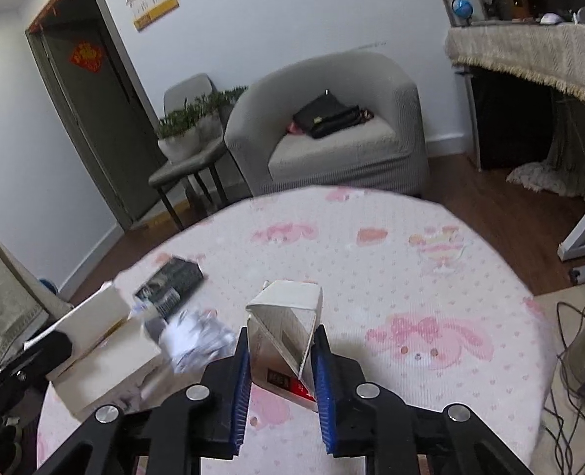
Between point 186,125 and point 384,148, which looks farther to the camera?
point 186,125

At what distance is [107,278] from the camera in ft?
5.537

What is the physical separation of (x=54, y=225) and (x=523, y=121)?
9.362 feet

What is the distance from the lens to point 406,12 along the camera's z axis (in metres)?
1.112

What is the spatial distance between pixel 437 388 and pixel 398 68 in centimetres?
111.2

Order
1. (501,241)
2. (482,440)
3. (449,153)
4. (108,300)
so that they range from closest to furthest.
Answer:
1. (482,440)
2. (108,300)
3. (501,241)
4. (449,153)

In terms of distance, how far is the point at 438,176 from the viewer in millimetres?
1338

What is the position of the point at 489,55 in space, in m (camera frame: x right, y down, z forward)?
(0.749, -0.703, 0.811)

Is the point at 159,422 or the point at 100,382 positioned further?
the point at 100,382

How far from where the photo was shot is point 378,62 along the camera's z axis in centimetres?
105.0

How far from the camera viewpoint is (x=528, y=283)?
2.258ft

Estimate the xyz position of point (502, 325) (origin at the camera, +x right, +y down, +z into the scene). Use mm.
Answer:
(138, 54, 157)

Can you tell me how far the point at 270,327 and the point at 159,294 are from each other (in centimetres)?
22.0

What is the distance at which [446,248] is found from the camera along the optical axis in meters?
0.234

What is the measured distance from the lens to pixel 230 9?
1236mm

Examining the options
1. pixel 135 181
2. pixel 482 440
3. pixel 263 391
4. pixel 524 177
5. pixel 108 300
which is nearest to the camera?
pixel 482 440

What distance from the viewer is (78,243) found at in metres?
1.861

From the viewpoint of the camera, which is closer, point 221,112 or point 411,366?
point 411,366

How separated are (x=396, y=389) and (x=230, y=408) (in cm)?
12.2

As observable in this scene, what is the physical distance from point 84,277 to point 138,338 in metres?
2.219

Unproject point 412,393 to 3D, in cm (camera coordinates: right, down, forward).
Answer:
(7.0, 8.9, 14.8)

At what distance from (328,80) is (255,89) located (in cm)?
35.2

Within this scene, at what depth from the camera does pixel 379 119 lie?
112.5 cm
